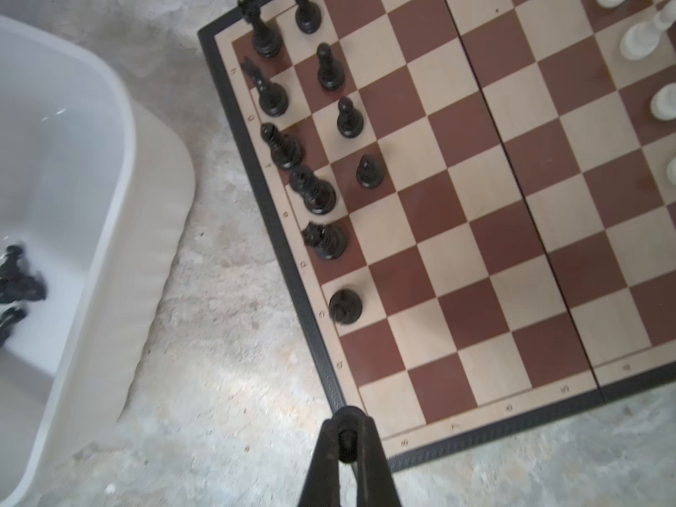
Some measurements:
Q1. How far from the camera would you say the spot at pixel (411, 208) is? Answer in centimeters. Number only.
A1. 16.8

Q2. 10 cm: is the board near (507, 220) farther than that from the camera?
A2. Yes

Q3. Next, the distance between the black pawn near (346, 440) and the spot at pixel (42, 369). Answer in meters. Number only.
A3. 0.281

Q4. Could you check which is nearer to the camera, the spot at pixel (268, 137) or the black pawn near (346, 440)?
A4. black pawn near (346, 440)

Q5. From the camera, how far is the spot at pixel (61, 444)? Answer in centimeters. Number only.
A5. 16.2

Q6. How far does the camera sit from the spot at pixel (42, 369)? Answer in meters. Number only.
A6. 0.227

